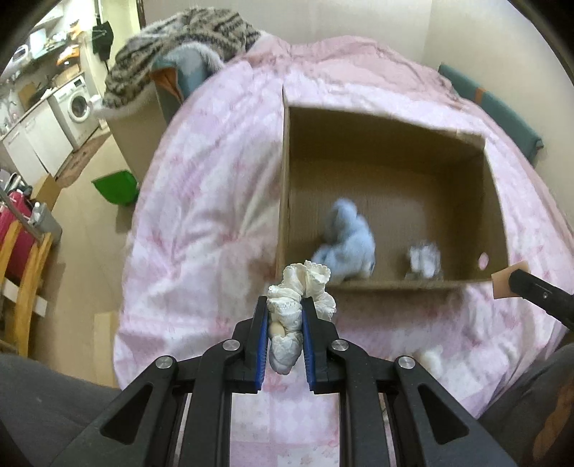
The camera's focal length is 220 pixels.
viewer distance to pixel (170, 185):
0.295m.
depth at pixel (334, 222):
0.212m.
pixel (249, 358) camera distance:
0.075m.
